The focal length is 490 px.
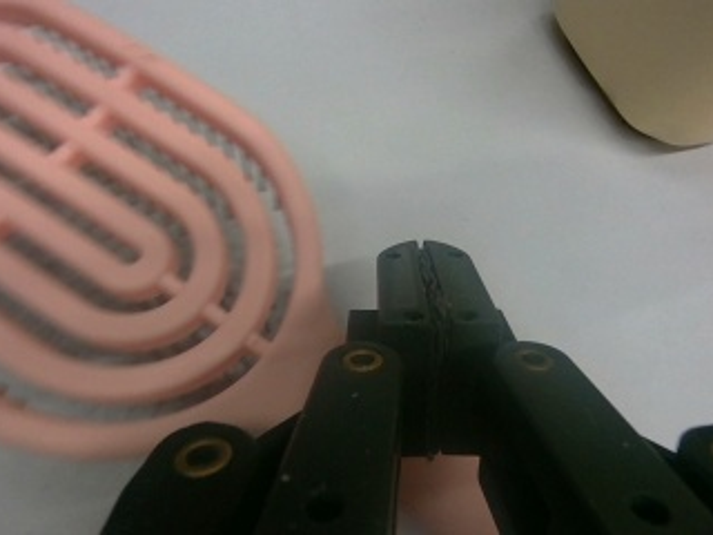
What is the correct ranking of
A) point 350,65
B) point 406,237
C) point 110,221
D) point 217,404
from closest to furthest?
point 217,404 → point 110,221 → point 406,237 → point 350,65

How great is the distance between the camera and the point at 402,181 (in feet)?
0.480

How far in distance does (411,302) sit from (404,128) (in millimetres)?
87

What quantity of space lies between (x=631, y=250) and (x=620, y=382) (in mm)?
43

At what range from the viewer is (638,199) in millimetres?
155

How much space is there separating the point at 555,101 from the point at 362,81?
70mm

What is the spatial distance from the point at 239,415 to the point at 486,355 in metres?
0.047

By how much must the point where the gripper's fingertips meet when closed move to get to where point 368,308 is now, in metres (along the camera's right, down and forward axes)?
(-0.011, 0.003, 0.014)

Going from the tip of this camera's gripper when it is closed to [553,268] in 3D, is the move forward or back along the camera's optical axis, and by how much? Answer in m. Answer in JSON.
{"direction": "forward", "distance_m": 0.027}

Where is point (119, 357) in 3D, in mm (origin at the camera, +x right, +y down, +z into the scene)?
(-47, 18, 98)

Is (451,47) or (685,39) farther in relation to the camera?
(451,47)

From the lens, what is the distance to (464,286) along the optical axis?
90 mm

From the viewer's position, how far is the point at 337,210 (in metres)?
0.139

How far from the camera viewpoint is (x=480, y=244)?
0.140 metres

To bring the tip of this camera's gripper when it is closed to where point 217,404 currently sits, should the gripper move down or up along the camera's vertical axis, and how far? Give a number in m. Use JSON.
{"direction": "down", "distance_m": 0.018}

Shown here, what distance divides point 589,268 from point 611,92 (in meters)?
0.066

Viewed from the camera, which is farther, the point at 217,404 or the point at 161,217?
the point at 161,217

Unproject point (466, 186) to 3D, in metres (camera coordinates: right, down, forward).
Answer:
(0.034, -0.025, 0.149)

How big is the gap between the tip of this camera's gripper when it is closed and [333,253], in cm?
3.1

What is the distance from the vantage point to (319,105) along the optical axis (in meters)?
0.155

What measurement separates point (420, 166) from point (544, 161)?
43 mm

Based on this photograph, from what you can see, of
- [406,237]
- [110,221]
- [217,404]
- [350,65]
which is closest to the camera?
[217,404]

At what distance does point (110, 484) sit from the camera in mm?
102

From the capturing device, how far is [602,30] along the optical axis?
0.514ft

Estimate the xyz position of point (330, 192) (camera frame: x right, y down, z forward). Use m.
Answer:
(-0.007, -0.022, 0.141)

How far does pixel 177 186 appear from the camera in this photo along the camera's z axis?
0.102m

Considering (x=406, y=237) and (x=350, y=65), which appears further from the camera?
(x=350, y=65)
